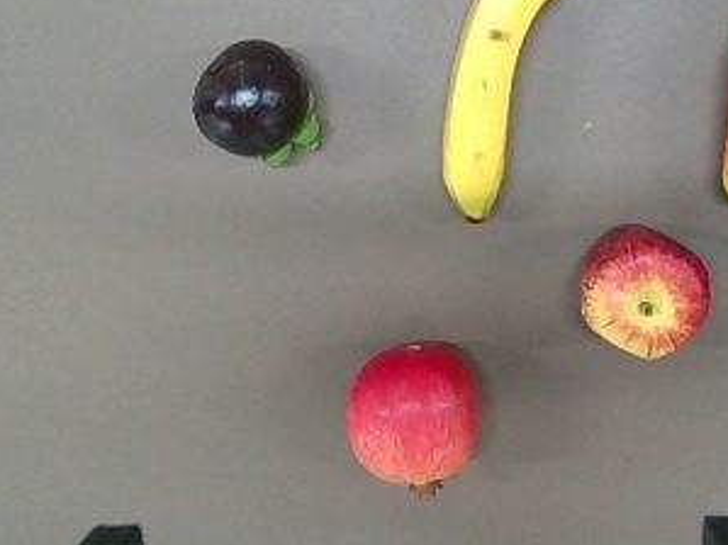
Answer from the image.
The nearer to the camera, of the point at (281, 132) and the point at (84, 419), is the point at (281, 132).
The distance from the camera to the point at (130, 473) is 64 cm.
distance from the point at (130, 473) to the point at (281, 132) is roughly 26 cm
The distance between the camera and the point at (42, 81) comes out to 57 cm.
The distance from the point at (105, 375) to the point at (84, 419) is 3 cm.
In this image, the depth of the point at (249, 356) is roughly 60 cm.
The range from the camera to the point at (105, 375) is 62 cm.
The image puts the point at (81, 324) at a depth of 61 cm.
